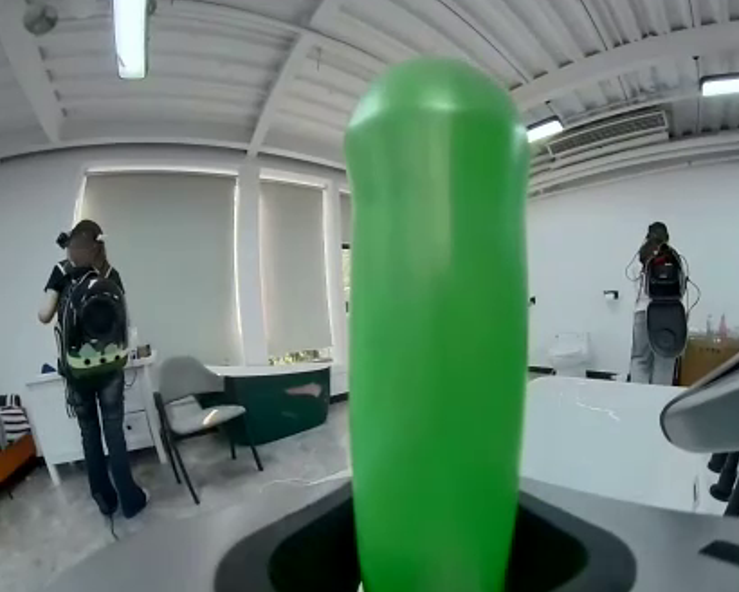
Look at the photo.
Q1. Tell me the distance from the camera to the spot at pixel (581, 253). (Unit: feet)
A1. 8.9 feet

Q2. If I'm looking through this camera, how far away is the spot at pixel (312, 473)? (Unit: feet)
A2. 4.7 feet

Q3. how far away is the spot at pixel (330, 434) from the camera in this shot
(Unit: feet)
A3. 6.5 feet

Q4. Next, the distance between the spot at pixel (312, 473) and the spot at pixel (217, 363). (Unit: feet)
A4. 5.2 feet

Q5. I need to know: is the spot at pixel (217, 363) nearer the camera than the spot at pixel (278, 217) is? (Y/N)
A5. Y

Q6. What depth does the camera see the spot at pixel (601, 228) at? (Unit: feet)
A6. 8.2 feet

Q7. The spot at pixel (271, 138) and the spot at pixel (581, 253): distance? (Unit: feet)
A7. 11.9 feet

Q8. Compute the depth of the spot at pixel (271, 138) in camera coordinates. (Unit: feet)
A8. 8.4 feet

